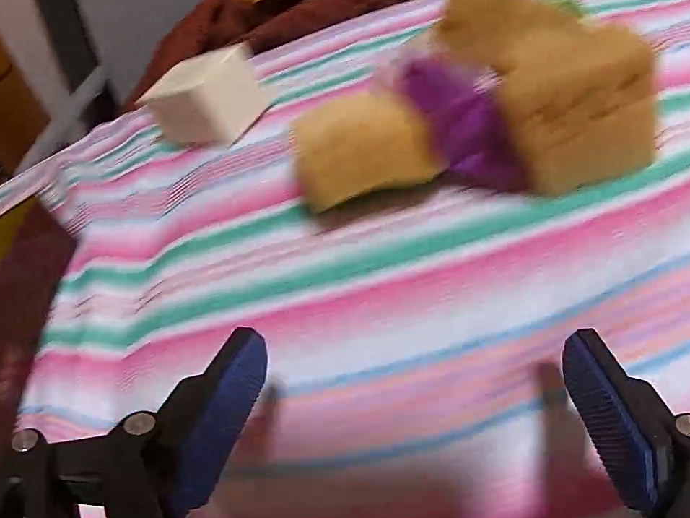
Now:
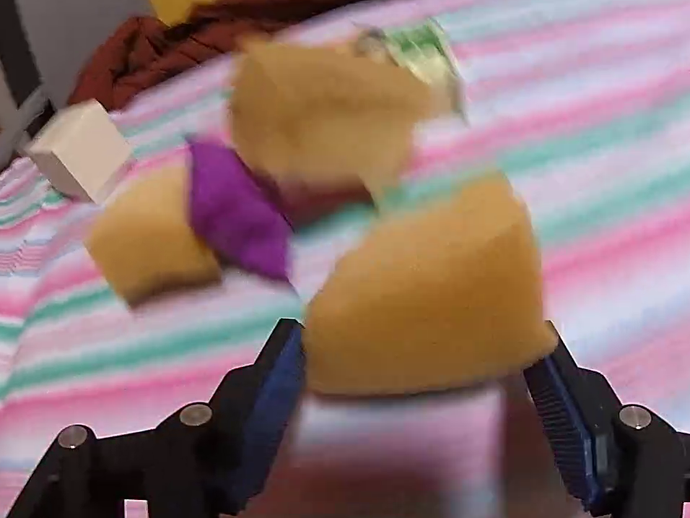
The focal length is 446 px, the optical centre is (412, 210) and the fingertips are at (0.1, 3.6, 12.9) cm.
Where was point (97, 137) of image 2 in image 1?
[236, 78]
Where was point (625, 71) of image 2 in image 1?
out of view
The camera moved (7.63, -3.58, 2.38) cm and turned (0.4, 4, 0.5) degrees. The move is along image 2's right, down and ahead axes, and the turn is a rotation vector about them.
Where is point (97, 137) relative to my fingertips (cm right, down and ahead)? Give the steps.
Same point in image 1: (236, 78)
Lens distortion: too large to triangulate
Depth ≈ 24.8 cm
Right of the camera ≈ -21.8 cm
Down from the camera ≈ -5.1 cm
From the fingertips = (right, down, depth) - fingertips = (-21.8, -5.1, 24.8) - (0.1, 3.6, 12.9) = (-21.9, -8.7, 11.9) cm
If I closed now, would that point be between the fingertips? no
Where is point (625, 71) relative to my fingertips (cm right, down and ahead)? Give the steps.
Same point in image 1: out of view, so can't triangulate
Depth ≈ 23.1 cm
Right of the camera ≈ 12.5 cm
Down from the camera ≈ -8.2 cm
From the fingertips = (right, down, depth) - fingertips = (12.5, -8.2, 23.1) - (0.1, 3.6, 12.9) = (12.4, -11.8, 10.2) cm
If I closed now, would that point be between the fingertips? no
